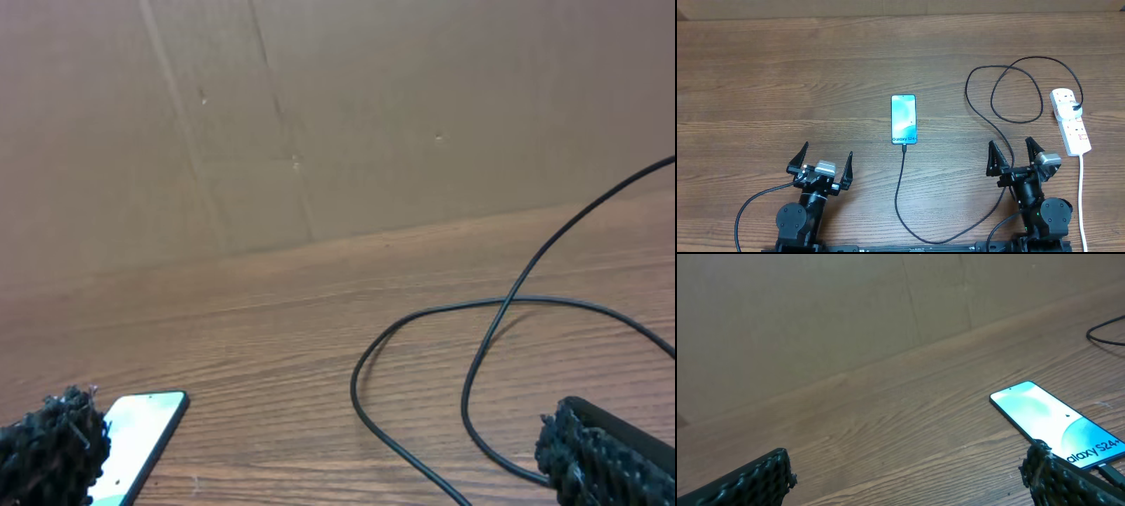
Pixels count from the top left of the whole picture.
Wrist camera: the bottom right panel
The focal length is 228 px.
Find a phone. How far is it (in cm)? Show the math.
Location: (1055, 422)
Opposite edges: (1000, 390), (1106, 461)
Apparent span = √((1106 − 1000)² + (461 − 390)²) = 128 px
Actual span ≈ 15.6 cm
Distance = focal length × actual span ÷ apparent span = 228 × 15.6 ÷ 128 = 27.8 cm
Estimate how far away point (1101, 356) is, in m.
0.384
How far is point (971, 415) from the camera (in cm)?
34.8
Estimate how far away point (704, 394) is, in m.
0.581
